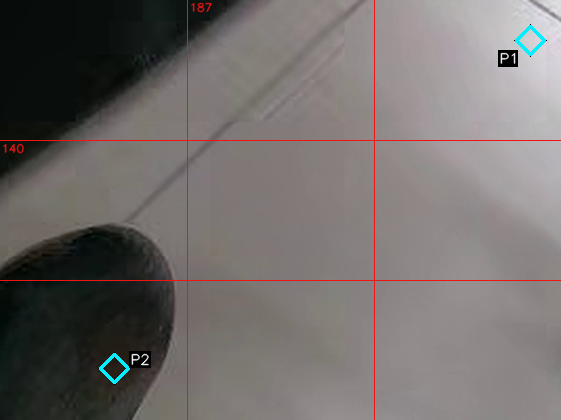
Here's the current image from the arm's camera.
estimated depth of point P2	8.7 cm
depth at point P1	81.3 cm
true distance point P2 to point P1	79.1 cm
